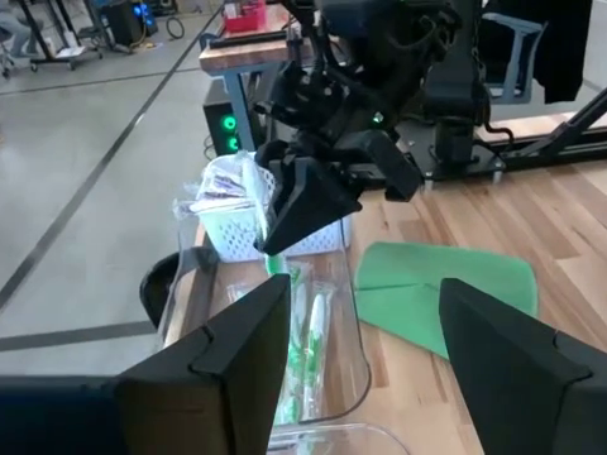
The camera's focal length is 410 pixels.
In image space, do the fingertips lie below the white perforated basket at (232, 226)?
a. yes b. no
a.
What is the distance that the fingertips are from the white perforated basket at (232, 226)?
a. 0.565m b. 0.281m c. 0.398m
c.
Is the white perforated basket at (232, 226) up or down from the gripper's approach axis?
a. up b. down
b.
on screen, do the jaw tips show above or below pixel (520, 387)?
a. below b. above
b.
